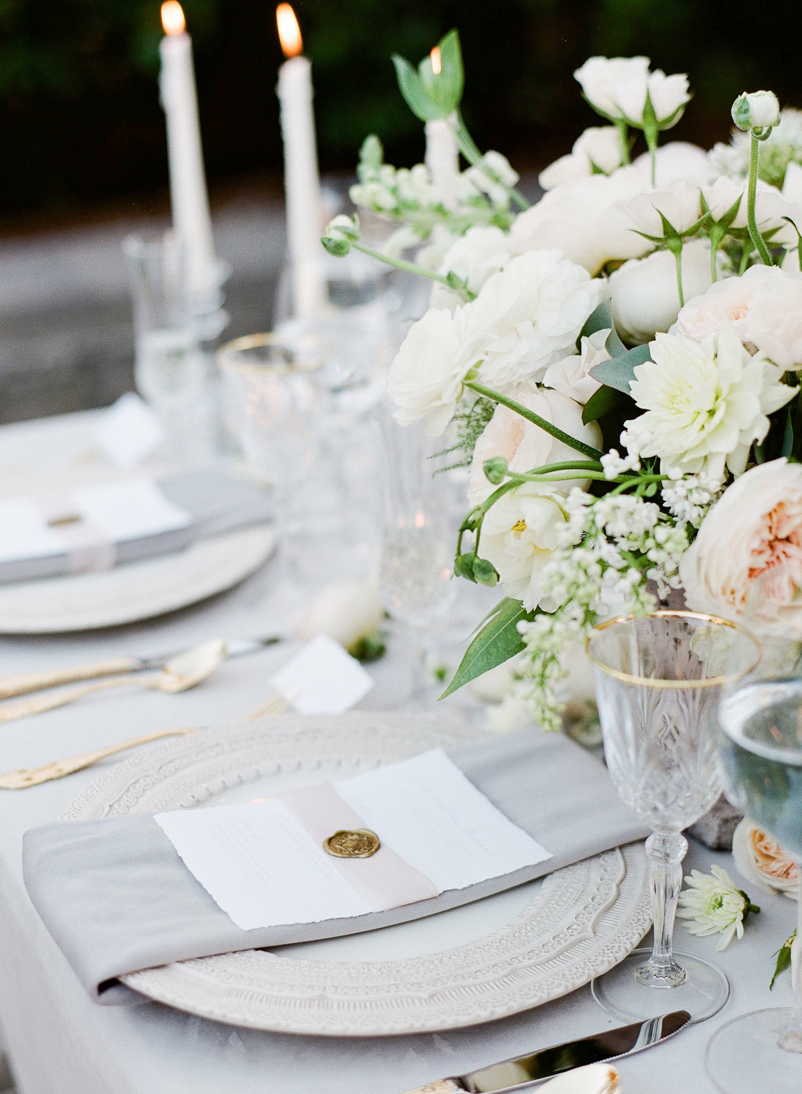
Is the camera more than 42 centimeters away from the embossed charger plate at [391, 957]? -> yes
Is the camera more than 200 centimeters away from the gray linen napkin at [176, 913]? -> no
Is the camera more than 100 centimeters away from point [764, 771]? -> no
Is the camera more than 44 centimeters away from the deckled edge paper at [325, 886]? -> yes
Is the camera more than 170 centimeters away from point [475, 701]? -> no
